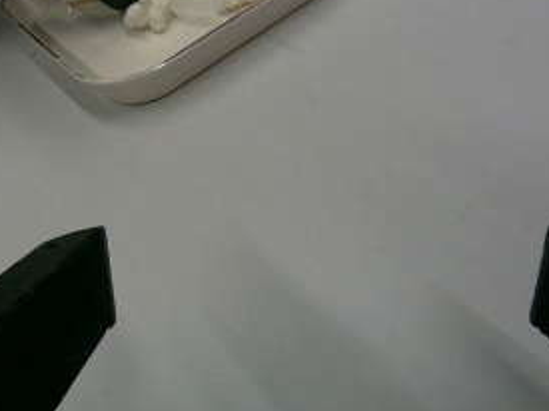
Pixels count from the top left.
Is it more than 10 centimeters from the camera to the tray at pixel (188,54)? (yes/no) yes
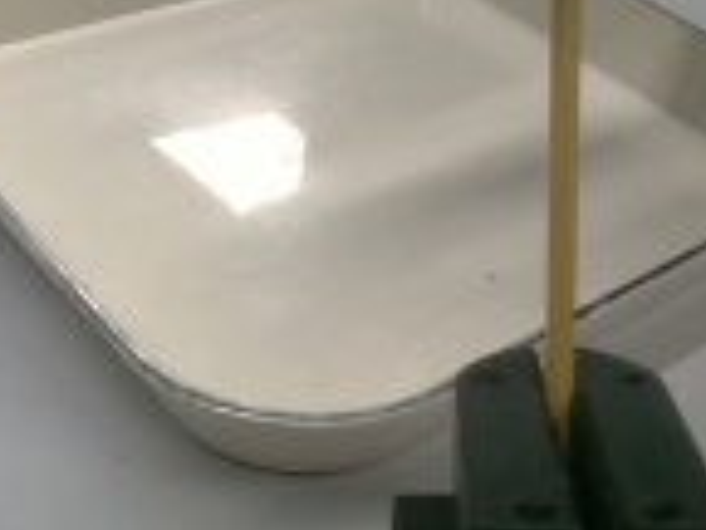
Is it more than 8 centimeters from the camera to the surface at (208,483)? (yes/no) yes
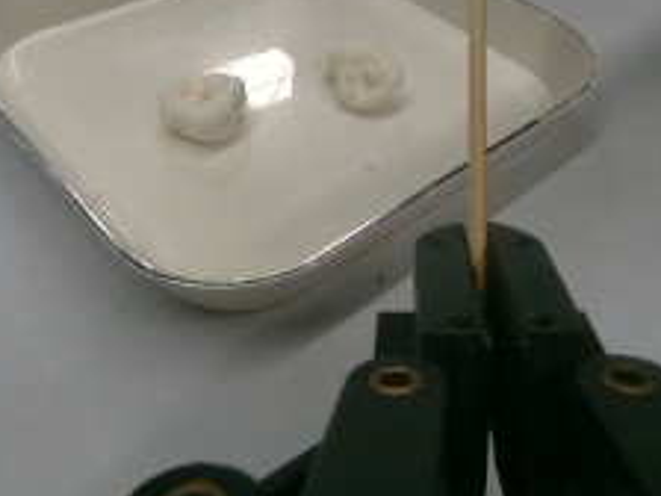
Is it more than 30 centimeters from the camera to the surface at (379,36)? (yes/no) no
